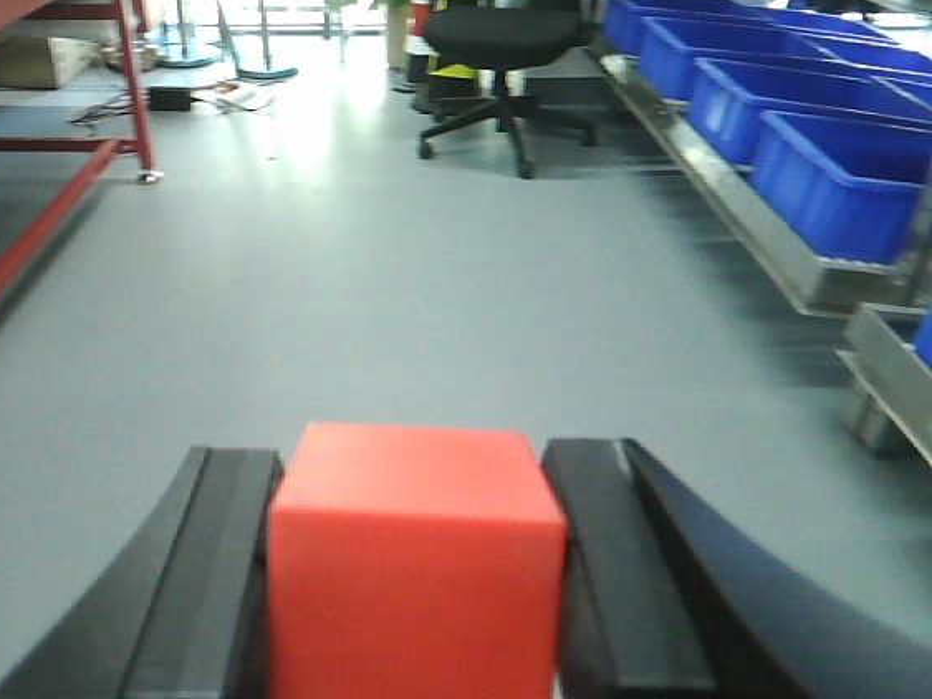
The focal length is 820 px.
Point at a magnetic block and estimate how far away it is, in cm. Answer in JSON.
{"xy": [414, 554], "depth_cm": 9.0}
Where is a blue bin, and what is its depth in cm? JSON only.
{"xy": [841, 178], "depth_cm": 141.6}
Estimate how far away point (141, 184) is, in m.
2.645
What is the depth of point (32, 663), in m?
0.078
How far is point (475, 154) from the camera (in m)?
2.828
